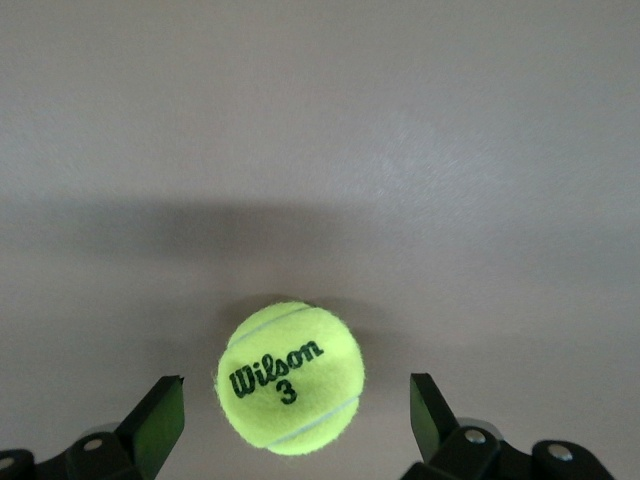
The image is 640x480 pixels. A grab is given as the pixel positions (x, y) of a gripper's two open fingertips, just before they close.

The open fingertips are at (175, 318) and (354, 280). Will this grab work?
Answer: No

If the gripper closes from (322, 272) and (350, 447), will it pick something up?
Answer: Yes

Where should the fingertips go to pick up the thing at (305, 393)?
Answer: [[201, 351], [381, 381]]

